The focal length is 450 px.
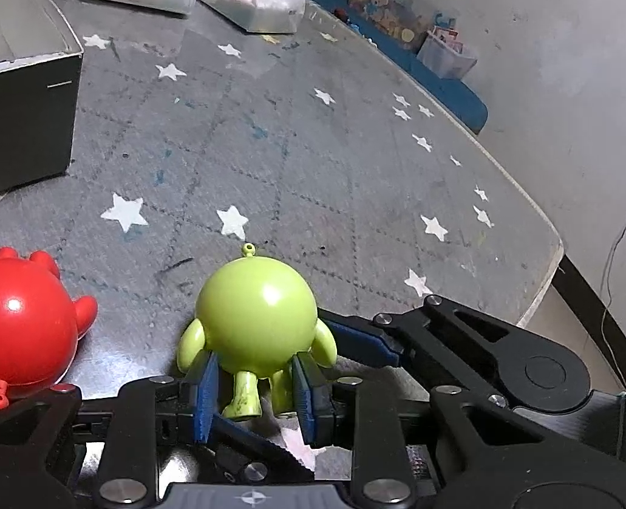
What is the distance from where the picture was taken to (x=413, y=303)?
27.7cm

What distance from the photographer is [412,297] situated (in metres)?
0.281

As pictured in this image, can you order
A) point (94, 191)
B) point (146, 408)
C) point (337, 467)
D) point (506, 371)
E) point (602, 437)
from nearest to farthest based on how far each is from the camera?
point (146, 408)
point (602, 437)
point (506, 371)
point (337, 467)
point (94, 191)

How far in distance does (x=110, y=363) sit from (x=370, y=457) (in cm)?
13.1

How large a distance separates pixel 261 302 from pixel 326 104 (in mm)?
286

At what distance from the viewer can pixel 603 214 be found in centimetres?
171.3

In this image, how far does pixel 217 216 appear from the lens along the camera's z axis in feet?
0.802

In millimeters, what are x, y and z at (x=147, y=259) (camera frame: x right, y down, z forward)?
(-79, 3, 205)

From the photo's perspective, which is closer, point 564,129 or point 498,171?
point 498,171

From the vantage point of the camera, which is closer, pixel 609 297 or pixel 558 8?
pixel 558 8

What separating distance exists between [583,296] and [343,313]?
6.767ft

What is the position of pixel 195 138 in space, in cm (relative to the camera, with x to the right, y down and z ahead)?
(-7.5, -7.5, 27.8)

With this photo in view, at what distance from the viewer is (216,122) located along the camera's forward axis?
0.300 metres

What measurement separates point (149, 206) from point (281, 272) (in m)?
0.103

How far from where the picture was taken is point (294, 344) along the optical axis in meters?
0.156

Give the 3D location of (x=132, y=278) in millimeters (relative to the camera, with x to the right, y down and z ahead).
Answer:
(-82, 11, 195)

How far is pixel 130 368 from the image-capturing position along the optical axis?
16.9 centimetres

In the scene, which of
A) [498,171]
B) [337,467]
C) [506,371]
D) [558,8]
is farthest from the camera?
[558,8]

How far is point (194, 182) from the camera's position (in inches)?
9.96

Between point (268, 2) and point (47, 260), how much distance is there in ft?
1.206

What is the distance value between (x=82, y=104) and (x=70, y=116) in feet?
0.257

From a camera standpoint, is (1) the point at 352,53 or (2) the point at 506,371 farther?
(1) the point at 352,53

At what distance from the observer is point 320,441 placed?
0.348 ft
